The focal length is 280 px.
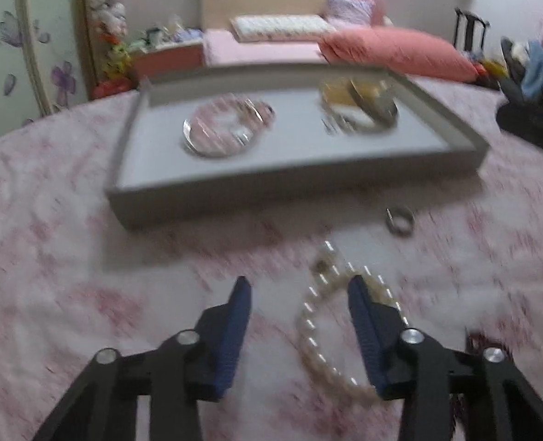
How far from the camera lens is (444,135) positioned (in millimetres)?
269

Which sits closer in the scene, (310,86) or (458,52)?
(310,86)

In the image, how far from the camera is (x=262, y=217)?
18.9 cm

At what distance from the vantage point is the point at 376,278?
0.16 meters

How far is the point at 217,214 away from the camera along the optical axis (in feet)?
0.62

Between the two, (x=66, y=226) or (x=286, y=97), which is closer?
(x=66, y=226)

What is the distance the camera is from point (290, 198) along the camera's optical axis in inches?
7.68

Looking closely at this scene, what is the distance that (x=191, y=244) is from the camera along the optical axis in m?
0.17

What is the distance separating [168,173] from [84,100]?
78.22 inches

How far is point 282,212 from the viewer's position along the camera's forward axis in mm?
192

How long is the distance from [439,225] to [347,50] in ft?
4.11

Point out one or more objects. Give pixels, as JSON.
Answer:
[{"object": "pink flowery cloth", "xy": [48, 274]}, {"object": "pearl bracelet", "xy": [324, 329]}]

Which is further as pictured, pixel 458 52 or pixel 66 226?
pixel 458 52

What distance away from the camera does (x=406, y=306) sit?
145 mm

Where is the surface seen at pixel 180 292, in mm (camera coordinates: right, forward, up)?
(-52, 151, -41)

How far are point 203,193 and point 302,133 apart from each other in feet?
0.42

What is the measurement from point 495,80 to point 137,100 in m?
2.48

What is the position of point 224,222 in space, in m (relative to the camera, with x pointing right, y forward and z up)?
(-0.031, 0.185, -0.002)
